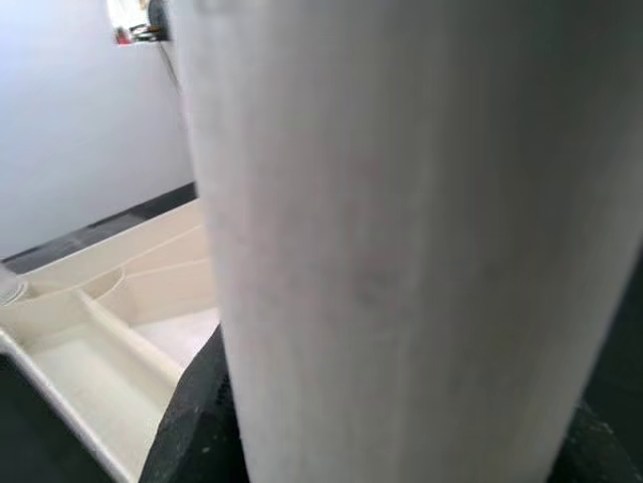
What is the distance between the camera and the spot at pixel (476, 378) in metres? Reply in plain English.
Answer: The spot at pixel (476, 378) appears at a camera distance of 0.060m.
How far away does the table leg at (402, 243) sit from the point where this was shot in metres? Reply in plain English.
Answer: The table leg at (402, 243) has a depth from the camera of 0.051m.
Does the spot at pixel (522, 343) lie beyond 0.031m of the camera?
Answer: yes
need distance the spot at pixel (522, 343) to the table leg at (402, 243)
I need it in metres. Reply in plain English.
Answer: The estimated distance from the table leg at (402, 243) to the spot at pixel (522, 343) is 0.025m.
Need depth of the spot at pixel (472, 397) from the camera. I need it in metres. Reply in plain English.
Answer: The depth at the spot at pixel (472, 397) is 0.062m.
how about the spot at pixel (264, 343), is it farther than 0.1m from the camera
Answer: no
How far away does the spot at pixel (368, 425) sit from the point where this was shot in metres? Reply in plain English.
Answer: From the viewpoint of this photo, the spot at pixel (368, 425) is 0.064m away.
